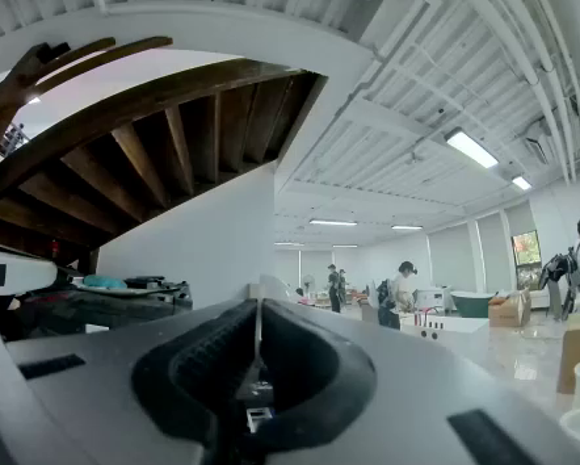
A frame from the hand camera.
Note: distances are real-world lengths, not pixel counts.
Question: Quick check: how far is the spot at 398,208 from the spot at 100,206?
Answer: Measured in 3D, the distance from the spot at 398,208 to the spot at 100,206 is 5.05 metres.

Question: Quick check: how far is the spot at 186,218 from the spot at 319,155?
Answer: Measured in 3D, the distance from the spot at 186,218 to the spot at 319,155 is 1.69 metres.

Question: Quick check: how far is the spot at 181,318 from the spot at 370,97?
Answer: Measured in 3D, the distance from the spot at 181,318 to the spot at 370,97 is 1.95 metres.

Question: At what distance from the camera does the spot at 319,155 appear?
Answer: The estimated depth of the spot at 319,155 from the camera is 2.33 metres.

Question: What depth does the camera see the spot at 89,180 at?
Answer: The spot at 89,180 lies at roughly 0.72 metres from the camera.

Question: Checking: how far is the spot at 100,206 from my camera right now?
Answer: The image puts the spot at 100,206 at a depth of 1.12 metres.

